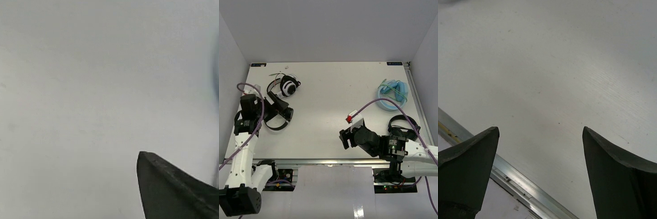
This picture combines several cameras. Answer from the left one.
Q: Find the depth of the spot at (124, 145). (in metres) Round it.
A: 0.49
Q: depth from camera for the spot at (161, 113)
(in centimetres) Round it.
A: 55
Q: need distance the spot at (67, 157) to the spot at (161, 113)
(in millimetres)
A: 195
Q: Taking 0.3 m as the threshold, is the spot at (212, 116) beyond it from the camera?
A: Yes.
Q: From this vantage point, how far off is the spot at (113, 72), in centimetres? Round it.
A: 47
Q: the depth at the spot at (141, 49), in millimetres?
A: 513
